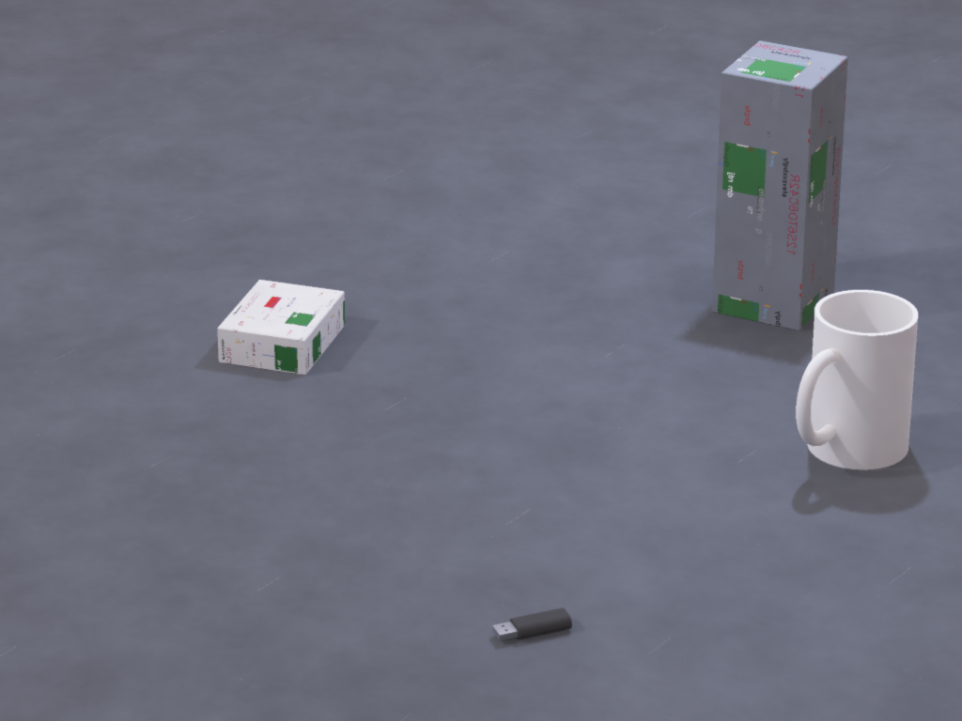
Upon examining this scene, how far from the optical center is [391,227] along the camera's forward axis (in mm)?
2451

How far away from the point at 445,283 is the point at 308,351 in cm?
17.7

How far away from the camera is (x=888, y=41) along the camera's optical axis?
2810 millimetres

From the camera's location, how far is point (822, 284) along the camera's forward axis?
2.31 m

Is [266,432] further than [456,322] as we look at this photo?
No

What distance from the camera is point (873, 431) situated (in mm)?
2090

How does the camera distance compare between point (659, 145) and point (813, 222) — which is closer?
point (813, 222)

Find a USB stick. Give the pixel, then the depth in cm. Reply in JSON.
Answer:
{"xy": [534, 624], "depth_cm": 191.0}

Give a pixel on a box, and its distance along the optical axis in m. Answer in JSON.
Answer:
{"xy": [778, 183], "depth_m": 2.246}

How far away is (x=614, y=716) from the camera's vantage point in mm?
1837

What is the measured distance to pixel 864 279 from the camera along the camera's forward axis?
236.8cm

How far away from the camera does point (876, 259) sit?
7.873 ft

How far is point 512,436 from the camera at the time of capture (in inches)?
84.47

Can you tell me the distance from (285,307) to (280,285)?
36 millimetres

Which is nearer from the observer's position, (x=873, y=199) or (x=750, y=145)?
(x=750, y=145)

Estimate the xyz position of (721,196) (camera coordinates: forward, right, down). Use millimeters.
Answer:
(2273, 176, -120)

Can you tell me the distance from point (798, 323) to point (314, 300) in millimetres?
356

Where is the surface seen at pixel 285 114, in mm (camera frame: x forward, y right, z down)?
(2657, -168, -211)

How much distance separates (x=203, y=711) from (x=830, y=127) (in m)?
0.70
